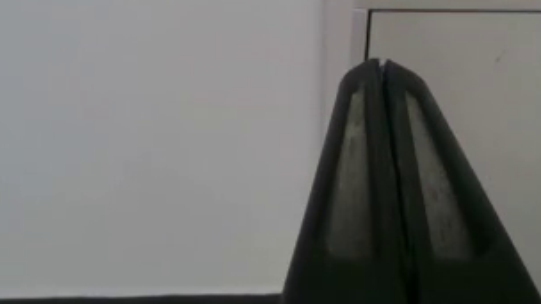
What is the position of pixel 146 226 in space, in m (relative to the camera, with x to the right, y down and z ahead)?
(-0.163, 0.098, 0.798)

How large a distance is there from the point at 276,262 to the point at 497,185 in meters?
0.496

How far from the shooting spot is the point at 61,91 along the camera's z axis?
654 millimetres

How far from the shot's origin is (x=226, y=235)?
0.810 meters

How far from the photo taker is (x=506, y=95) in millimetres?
333

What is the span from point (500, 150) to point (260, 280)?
57.0 cm

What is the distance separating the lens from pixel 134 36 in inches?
23.92

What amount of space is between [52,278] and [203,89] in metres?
0.404

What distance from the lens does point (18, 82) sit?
0.647m

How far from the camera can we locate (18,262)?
84.7cm

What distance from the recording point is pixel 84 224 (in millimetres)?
795

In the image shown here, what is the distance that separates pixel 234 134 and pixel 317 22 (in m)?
0.178

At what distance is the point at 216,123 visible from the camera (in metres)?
0.681

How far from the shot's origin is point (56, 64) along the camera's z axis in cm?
63.2

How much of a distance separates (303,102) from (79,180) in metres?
0.299

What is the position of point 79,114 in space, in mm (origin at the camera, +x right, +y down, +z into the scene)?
(-215, -44, 676)

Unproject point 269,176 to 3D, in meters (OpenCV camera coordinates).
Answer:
(-0.001, 0.030, 0.734)

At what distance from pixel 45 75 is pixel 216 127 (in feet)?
0.626
